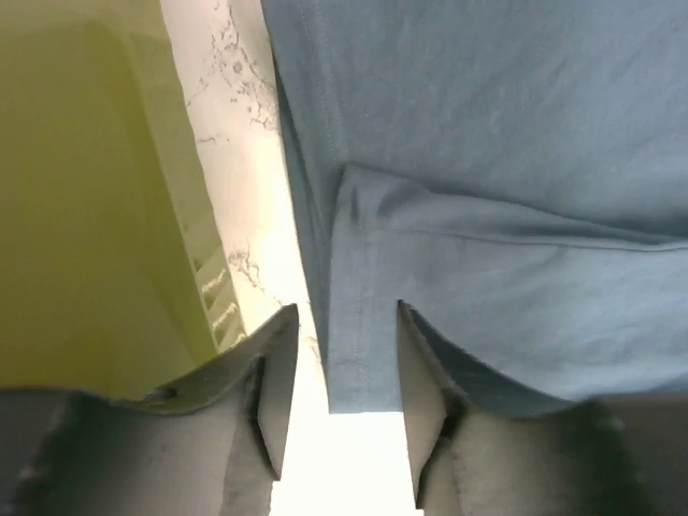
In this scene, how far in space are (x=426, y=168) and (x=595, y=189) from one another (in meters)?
0.08

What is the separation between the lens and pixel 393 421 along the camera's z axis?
258 millimetres

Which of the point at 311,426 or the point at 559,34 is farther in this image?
the point at 311,426

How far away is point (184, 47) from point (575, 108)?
0.17 metres

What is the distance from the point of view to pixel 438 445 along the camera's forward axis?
0.07 meters

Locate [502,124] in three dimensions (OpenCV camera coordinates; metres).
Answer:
(0.068, -0.061, 0.188)

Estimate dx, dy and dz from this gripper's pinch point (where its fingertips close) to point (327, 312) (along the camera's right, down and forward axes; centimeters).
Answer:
(-1.1, 1.0, 8.3)

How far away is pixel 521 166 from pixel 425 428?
0.15 meters

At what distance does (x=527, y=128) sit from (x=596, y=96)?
31 mm

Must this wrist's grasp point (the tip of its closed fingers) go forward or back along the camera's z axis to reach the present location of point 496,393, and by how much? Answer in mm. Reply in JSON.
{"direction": "back", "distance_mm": 77}

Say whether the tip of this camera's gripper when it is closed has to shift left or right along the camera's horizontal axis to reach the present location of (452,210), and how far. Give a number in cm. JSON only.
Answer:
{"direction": "right", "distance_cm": 5.1}

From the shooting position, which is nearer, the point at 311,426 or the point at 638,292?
the point at 638,292

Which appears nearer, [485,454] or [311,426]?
[485,454]

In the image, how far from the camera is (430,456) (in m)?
0.08

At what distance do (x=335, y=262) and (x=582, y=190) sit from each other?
0.12m

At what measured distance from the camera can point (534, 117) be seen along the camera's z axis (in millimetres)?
186

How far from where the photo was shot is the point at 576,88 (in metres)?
0.18

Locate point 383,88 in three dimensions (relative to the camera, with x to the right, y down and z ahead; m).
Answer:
(0.015, -0.076, 0.187)

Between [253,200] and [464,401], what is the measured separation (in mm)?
167

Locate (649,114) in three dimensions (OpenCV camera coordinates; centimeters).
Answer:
(13.1, -6.4, 18.2)

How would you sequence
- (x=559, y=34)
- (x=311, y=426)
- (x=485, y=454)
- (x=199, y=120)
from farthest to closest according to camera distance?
(x=311, y=426) > (x=199, y=120) > (x=559, y=34) > (x=485, y=454)

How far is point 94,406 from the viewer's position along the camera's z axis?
0.04 meters

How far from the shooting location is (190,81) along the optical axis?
7.52 inches

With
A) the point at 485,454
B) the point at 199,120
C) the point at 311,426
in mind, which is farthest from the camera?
the point at 311,426

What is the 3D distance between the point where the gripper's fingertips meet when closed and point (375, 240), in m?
0.07

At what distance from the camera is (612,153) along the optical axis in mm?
189

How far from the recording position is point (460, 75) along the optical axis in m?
0.18
